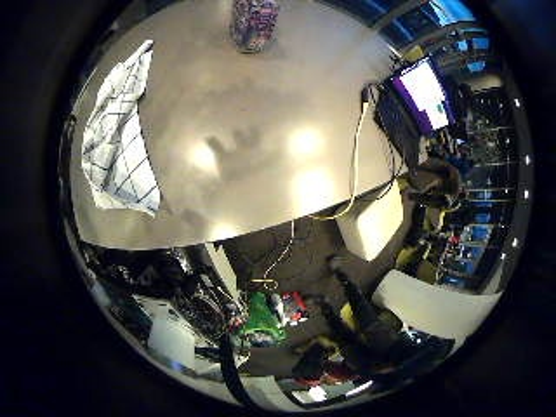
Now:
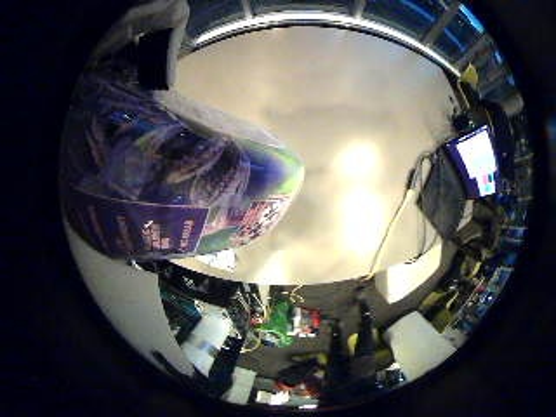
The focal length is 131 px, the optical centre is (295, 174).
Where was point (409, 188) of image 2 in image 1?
[364, 101]
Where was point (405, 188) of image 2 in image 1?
[360, 102]
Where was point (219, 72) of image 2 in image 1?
out of view
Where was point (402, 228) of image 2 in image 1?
[368, 142]
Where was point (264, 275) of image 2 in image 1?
[207, 222]
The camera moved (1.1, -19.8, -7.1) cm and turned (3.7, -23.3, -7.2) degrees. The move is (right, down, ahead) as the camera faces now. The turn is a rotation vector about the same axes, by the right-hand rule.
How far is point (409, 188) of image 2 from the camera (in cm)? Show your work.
Same point in image 1: (364, 101)
Lens distortion: too large to triangulate
Estimated depth: about 30.8 cm
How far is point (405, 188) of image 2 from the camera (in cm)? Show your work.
Same point in image 1: (360, 102)
Lens distortion: too large to triangulate
Estimated depth: about 31.0 cm
